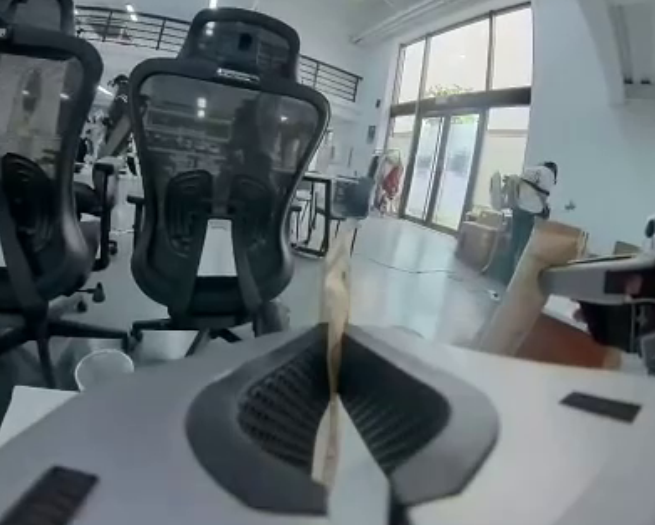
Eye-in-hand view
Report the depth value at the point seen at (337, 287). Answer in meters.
0.11

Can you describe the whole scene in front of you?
I'm looking into a bright, high-ceilinged workspace, with my gripper's dark, ribbed fingers in the foreground and a tan, paper-like strip between them. Mesh-backed office chairs stand on the left, and a person in a cap is near some boxes on the right. Tall windows and glass doors let in light at the back, and a railing runs along an upper level.

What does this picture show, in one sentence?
It shows a gripper with a tan strip between its fingers, in a large room with office chairs, a person and tall glass doors.

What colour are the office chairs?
Black

